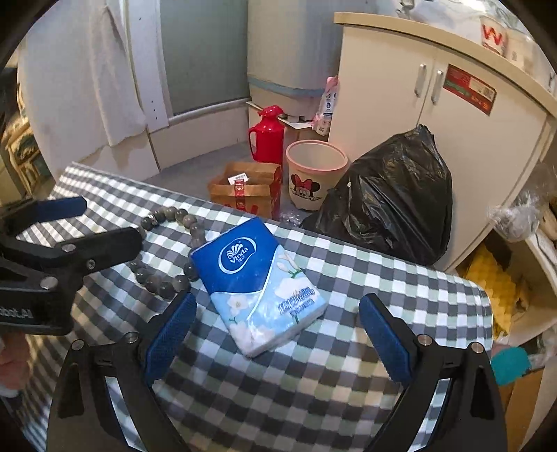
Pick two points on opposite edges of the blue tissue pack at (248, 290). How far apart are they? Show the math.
Real size: about 5.0 cm
Edge pixels: (217, 310), (295, 263)
Size in pixels = sqrt((295 - 217)^2 + (310 - 263)^2) = 91 px
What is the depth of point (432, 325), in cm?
10.8
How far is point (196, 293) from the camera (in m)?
0.131
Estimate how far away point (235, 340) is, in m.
0.098
